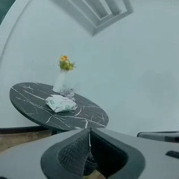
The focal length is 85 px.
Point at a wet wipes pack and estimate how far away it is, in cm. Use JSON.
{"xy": [60, 104], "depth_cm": 45.3}
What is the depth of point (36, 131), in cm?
103.9
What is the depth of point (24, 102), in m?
0.38
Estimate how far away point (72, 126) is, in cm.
37.6
